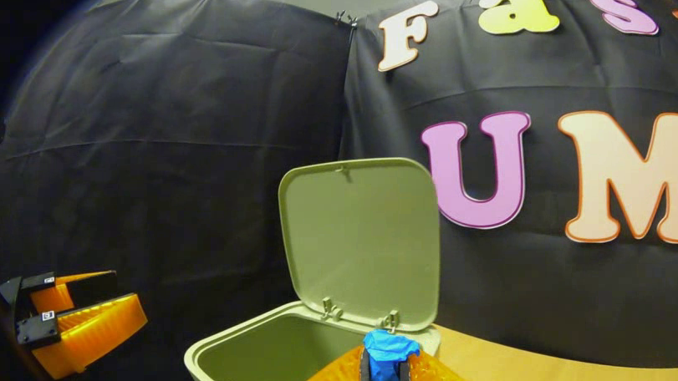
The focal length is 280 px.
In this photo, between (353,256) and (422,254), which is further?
(353,256)

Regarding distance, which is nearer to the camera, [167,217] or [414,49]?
[167,217]

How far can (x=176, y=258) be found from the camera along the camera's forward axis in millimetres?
601

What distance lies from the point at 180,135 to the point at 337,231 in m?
0.584

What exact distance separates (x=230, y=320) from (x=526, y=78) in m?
1.045

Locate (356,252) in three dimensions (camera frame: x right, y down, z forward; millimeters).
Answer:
(17, 67, 259)

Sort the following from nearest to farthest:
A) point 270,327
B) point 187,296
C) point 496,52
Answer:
1. point 270,327
2. point 496,52
3. point 187,296

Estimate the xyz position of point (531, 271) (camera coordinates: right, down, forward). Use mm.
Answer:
(411, 180, 459)

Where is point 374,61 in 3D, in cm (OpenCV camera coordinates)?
(9.8, -50.6, 84.0)

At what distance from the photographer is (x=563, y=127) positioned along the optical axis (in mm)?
411

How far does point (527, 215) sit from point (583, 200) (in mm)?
135

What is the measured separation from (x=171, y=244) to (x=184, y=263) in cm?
6.7

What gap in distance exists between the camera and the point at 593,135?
356 millimetres

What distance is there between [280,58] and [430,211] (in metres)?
0.810

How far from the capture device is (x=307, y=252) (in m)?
0.291

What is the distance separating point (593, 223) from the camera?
356 mm

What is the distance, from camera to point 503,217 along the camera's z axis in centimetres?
52.6

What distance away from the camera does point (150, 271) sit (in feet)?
1.807

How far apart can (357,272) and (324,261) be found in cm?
4.0

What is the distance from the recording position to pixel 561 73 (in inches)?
15.76

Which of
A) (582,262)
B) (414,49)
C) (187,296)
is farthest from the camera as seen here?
(414,49)

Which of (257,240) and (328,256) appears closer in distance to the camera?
(328,256)

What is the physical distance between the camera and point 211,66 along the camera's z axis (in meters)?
0.651
